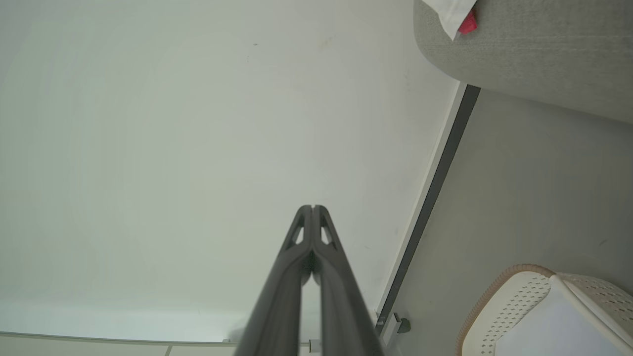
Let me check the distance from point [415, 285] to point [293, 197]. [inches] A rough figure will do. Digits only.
23

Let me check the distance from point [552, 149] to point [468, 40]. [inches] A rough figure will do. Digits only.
15

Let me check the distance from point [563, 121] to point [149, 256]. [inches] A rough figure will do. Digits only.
48

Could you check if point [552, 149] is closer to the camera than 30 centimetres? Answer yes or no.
No.

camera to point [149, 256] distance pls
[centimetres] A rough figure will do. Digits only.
86

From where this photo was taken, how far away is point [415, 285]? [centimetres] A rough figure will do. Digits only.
93

